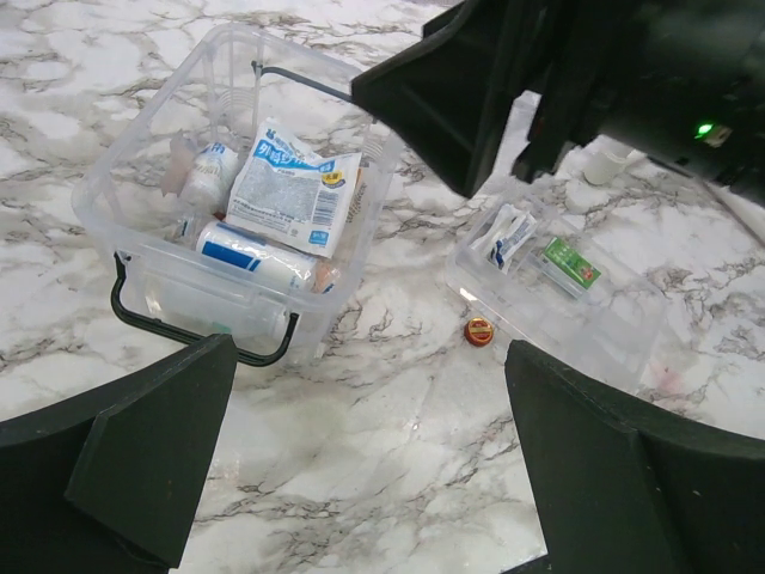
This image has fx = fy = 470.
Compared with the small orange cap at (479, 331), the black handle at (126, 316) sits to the left in the photo.
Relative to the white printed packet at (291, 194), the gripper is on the right.
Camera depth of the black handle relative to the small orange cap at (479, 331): closer.
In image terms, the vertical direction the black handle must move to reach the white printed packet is up.
